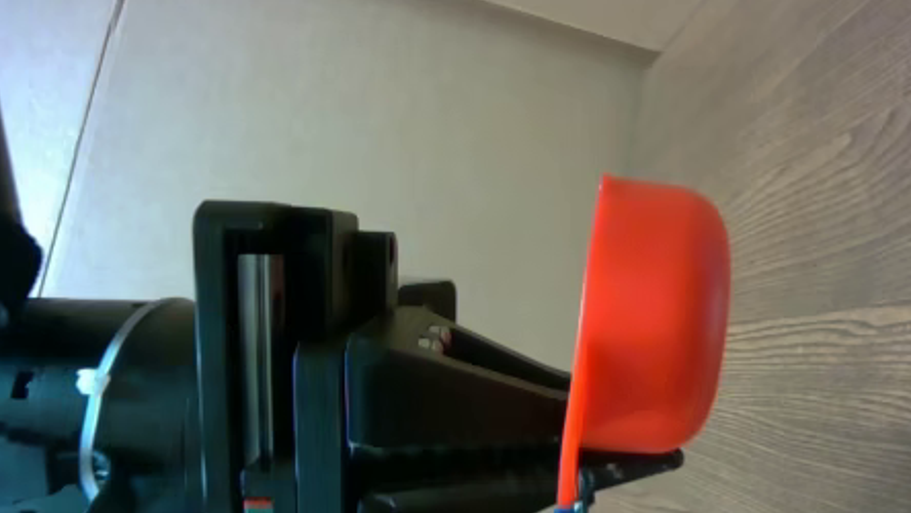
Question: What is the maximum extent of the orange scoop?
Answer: 2.0 inches

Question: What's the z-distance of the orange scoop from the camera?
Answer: 4.7 inches

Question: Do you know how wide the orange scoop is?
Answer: 1.1 inches

